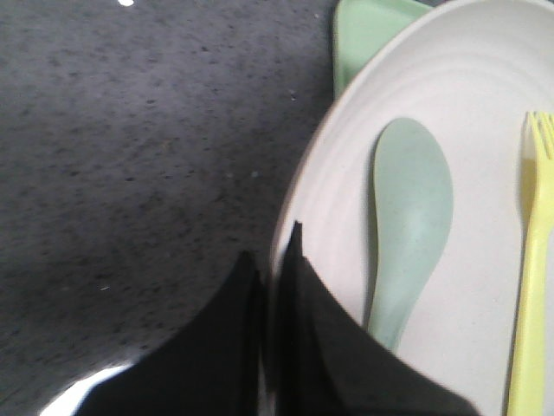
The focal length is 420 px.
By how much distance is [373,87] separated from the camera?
0.518 feet

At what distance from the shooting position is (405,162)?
17.7cm

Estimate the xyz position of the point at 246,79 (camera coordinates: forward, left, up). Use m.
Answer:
(0.267, 0.020, 0.069)

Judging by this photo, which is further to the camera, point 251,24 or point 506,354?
point 251,24

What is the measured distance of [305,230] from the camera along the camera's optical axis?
0.15 m

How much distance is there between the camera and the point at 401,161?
176 millimetres

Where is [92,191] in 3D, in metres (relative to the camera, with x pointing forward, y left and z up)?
(0.211, 0.092, -0.001)

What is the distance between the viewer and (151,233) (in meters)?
0.22

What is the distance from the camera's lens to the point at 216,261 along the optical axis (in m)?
0.23

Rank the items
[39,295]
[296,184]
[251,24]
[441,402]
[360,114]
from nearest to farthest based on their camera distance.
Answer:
1. [441,402]
2. [296,184]
3. [360,114]
4. [39,295]
5. [251,24]

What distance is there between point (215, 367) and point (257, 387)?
31mm

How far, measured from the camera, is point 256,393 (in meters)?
0.09

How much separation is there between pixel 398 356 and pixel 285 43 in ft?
0.67

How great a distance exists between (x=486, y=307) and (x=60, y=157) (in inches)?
8.45

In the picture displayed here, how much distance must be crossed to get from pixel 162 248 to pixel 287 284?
0.13 m

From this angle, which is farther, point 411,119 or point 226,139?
point 226,139

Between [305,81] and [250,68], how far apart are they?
0.04 m

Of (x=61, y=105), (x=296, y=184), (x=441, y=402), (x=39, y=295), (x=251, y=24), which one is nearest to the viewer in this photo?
(x=441, y=402)

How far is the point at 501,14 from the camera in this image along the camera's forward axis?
0.557 feet

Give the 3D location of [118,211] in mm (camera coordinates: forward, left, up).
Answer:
(215, 81, -12)

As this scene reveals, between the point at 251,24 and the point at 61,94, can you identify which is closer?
the point at 61,94

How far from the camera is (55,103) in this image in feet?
0.69

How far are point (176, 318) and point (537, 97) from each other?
209 millimetres
